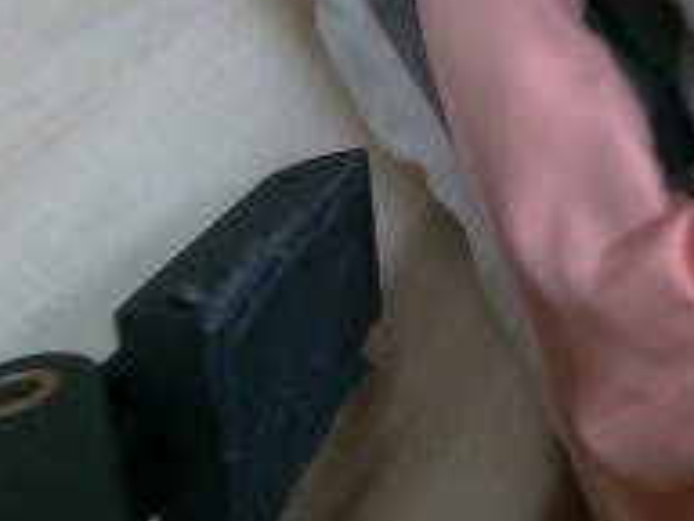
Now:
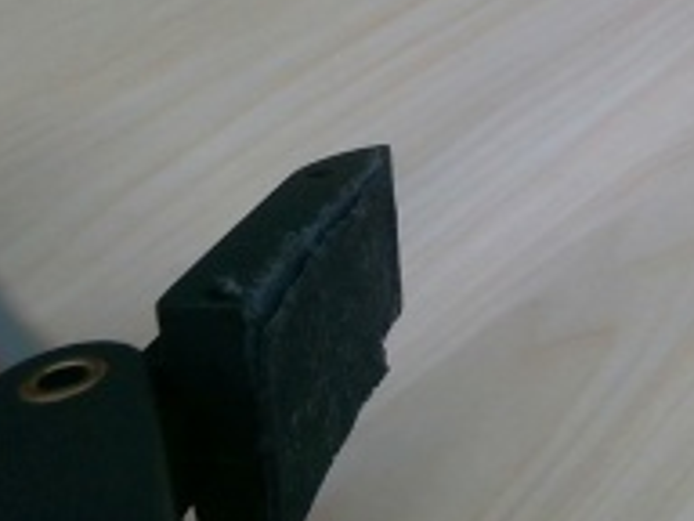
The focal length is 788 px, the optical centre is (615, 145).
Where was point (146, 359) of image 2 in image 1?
on the gripper
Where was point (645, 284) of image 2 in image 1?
out of view
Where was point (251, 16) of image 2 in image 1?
out of view
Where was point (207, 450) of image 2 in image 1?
on the gripper
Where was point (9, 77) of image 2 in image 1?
out of view
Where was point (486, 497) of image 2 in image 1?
out of view
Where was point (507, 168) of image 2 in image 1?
out of view
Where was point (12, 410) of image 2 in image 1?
on the gripper
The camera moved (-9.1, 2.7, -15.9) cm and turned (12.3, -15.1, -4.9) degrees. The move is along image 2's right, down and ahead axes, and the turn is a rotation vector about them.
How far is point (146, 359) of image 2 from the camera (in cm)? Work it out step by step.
Same point in image 1: it moves with the camera, so can't triangulate
Depth ≈ 6.5 cm
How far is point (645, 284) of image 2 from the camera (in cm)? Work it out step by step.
Same point in image 1: out of view, so can't triangulate
Depth ≈ 24.5 cm
